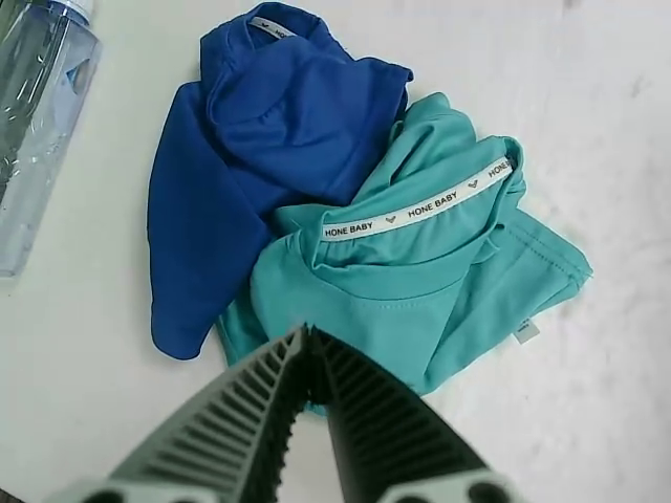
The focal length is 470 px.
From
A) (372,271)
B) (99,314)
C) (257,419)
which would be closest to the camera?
(257,419)

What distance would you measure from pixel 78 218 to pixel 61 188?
33mm

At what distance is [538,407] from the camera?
0.278 metres

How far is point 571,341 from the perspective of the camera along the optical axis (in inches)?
10.96

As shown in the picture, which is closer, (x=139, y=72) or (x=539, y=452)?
(x=539, y=452)

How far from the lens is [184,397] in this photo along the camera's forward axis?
1.100ft

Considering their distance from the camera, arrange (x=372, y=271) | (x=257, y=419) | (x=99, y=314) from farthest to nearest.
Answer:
(x=99, y=314) > (x=372, y=271) > (x=257, y=419)

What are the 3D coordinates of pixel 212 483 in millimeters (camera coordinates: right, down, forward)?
(-21, 38, 78)

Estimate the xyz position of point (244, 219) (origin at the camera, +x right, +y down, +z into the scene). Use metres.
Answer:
(-0.056, -0.020, 0.286)

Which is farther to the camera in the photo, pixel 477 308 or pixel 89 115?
pixel 89 115

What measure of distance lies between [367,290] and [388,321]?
0.066ft

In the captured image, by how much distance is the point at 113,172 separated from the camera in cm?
38.1

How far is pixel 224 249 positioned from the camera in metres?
0.290

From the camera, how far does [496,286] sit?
0.282m

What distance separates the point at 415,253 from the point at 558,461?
14.6 cm

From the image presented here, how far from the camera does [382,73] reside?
0.974ft

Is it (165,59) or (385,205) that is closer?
(385,205)

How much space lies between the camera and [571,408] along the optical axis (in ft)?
0.897

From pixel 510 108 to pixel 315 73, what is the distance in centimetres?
12.8

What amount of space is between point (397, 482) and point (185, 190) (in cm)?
26.4

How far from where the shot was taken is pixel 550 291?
0.900 ft

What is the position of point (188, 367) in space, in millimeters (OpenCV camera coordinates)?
(-106, 82, 338)

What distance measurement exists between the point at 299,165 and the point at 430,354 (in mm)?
139
